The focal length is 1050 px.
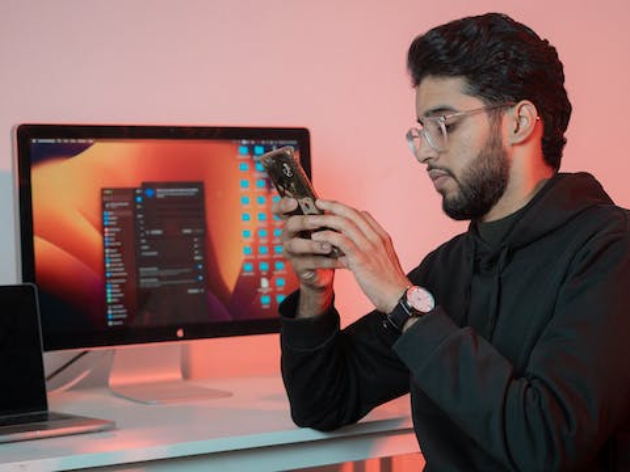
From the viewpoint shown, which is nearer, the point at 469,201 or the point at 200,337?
the point at 469,201

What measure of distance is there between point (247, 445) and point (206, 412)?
221mm

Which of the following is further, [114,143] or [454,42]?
[114,143]

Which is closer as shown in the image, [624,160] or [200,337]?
[200,337]

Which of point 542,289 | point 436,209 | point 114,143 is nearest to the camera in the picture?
point 542,289

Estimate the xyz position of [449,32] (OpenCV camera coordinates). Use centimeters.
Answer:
(20, -30, 155)

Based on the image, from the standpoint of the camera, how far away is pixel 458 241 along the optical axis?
1.76 metres

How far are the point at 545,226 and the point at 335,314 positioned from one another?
0.42m

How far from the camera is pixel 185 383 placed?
216 centimetres

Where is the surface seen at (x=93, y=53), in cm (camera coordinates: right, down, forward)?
(-46, -38, 221)

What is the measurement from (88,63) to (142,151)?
0.30 metres

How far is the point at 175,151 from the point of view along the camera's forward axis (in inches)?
80.7

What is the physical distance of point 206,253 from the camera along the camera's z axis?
207cm

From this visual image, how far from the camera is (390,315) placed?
4.69 feet

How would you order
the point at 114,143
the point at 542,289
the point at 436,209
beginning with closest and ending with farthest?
the point at 542,289 → the point at 114,143 → the point at 436,209

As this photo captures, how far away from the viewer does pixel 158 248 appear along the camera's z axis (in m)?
2.03

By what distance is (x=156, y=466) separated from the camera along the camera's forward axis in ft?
5.33

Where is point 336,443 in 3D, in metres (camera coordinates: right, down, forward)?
(0.04, 0.35, 1.77)

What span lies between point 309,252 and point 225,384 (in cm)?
66

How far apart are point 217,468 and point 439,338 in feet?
1.63

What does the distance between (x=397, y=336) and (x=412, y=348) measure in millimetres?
361

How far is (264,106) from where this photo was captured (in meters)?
2.37

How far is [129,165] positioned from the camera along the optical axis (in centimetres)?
201
